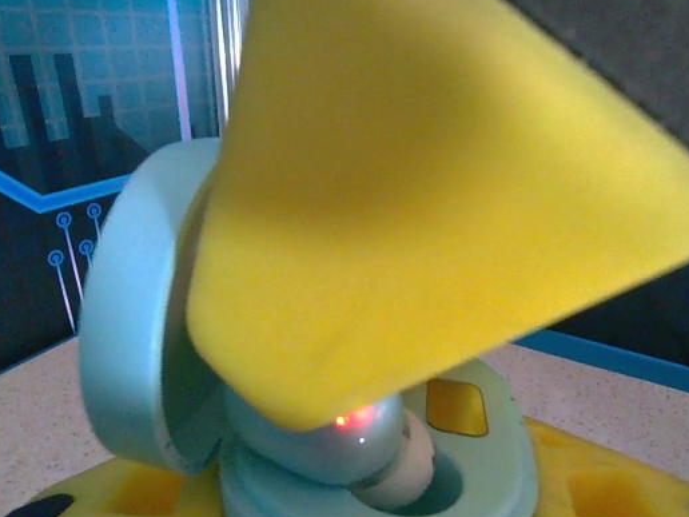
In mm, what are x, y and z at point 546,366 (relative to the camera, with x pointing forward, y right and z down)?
(540, 215, 115)

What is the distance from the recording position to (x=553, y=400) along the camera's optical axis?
1.614ft

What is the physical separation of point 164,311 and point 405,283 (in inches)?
0.90

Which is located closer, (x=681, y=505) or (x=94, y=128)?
(x=681, y=505)

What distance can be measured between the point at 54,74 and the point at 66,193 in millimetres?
123

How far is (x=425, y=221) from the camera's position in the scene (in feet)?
0.11

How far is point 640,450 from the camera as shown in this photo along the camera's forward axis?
1.405 ft

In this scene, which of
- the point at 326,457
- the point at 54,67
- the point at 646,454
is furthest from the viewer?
the point at 54,67

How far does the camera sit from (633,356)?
22.79 inches

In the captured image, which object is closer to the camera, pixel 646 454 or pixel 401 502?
pixel 401 502

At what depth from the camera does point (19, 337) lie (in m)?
0.57

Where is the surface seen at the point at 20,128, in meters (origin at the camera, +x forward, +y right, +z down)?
(0.527, -0.320, -0.128)

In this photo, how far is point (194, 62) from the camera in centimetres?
68.3

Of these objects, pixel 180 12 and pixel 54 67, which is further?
pixel 180 12

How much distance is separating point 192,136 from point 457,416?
27.72 inches

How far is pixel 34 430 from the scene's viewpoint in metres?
0.46

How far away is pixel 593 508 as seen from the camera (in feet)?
0.21

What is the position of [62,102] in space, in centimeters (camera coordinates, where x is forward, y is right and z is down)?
(55.5, -29.5, -16.4)

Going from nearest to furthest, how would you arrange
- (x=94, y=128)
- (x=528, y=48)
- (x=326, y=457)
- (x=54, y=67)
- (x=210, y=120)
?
(x=528, y=48) < (x=326, y=457) < (x=54, y=67) < (x=94, y=128) < (x=210, y=120)

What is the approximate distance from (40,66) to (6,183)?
4.81 inches

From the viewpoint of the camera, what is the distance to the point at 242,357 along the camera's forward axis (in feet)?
0.14
